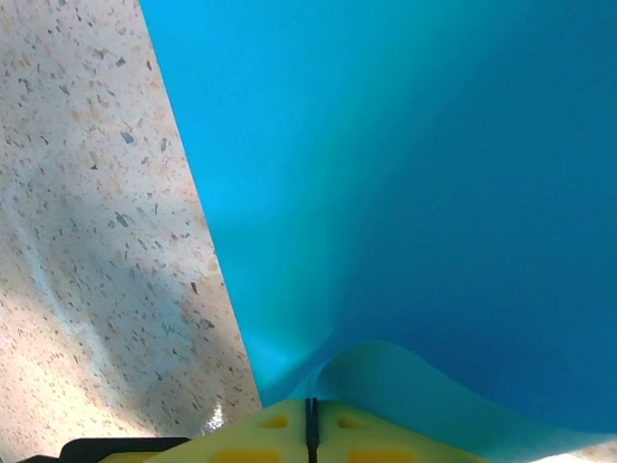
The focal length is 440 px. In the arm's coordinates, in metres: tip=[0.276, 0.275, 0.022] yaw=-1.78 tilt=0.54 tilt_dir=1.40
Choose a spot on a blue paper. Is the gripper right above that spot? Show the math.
Blue paper: pixel (427, 165)
Spot straight below the gripper: (341, 383)
Gap right in the picture ~ 0.014 m
Gap up in the picture ~ 0.054 m
Picture right, in the arm's axes = (cos(yaw), sin(yaw)) = (cos(-1.78), sin(-1.78)) = (-0.208, -0.978)
Picture up, in the arm's axes = (-sin(yaw), cos(yaw)) = (0.978, -0.208)
Move = gap right * picture right + gap up * picture up = 0.014 * (-0.208, -0.978) + 0.054 * (0.978, -0.208) = (0.050, -0.025) m
Target = tip + move = (0.276, 0.275) + (0.050, -0.025) = (0.326, 0.250) m
Length of the move = sqrt(0.050**2 + (-0.025)**2) = 0.056 m
Lined up (within 0.02 m)? 0.056 >= 0.02, so no
